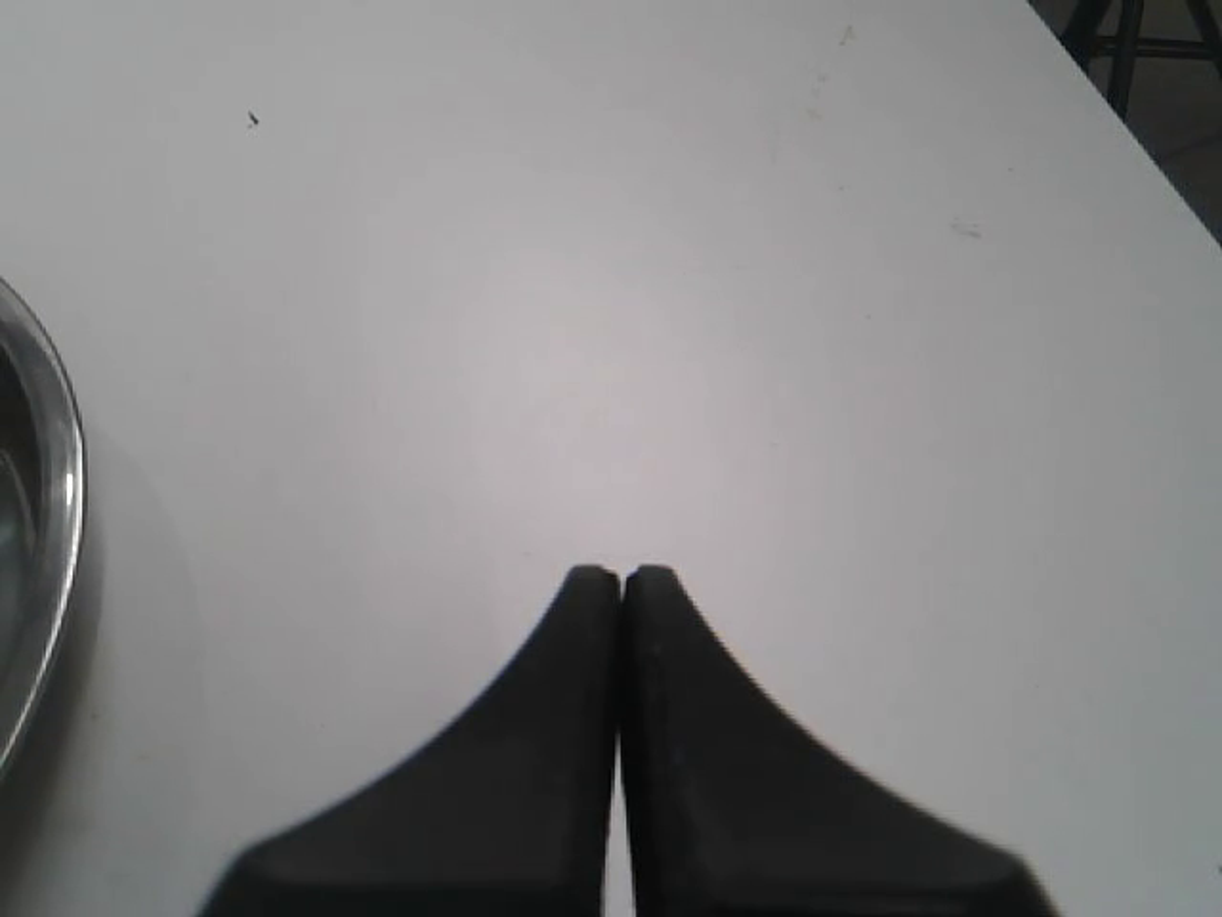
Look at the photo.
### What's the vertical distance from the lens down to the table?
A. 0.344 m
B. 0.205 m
B

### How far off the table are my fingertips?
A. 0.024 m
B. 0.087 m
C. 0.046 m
B

